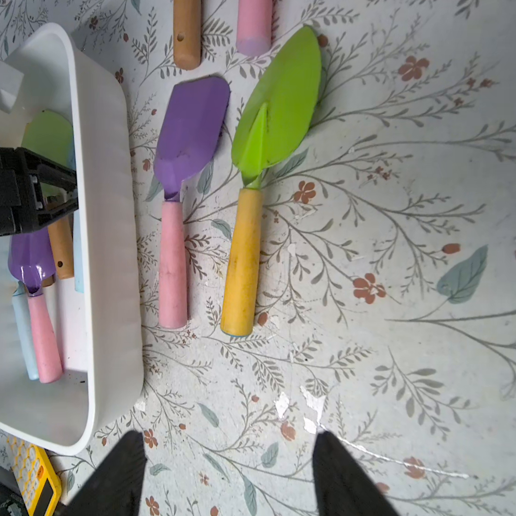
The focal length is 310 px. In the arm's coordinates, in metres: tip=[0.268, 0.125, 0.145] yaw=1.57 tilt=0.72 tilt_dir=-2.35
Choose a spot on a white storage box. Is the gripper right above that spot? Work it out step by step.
White storage box: pixel (110, 241)
Going straight down, the gripper lands at: (341, 356)
Error right in the image ≈ -0.182 m
Error up in the image ≈ 0.078 m
Image right, in the arm's axes = (cos(yaw), sin(yaw)) = (cos(1.57), sin(1.57)) = (0.001, 1.000)
Image up, in the arm's axes = (-sin(yaw), cos(yaw)) = (-1.000, 0.001)
Move = error right * image right + error up * image up = -0.182 * (0.001, 1.000) + 0.078 * (-1.000, 0.001) = (-0.078, -0.182) m
New position = tip + move = (0.268, 0.125) + (-0.078, -0.182) = (0.190, -0.057) m
Length of the move = sqrt((-0.078)^2 + (-0.182)^2) = 0.198 m
Lined up (within 0.02 m)? 0.198 >= 0.02, so no
